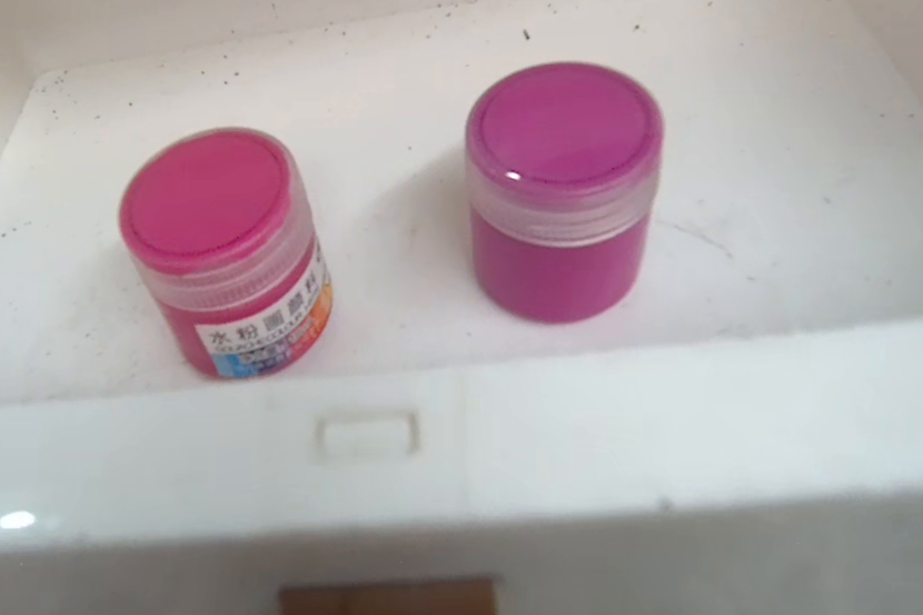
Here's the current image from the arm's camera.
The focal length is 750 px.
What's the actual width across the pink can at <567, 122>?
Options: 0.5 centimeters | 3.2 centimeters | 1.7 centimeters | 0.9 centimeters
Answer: 3.2 centimeters
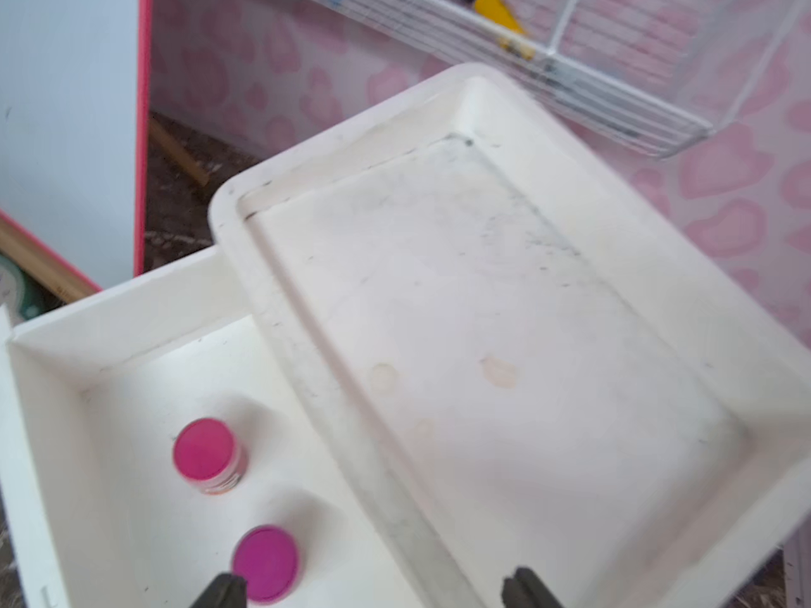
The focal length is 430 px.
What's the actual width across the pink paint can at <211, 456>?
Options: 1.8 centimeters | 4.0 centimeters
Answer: 4.0 centimeters
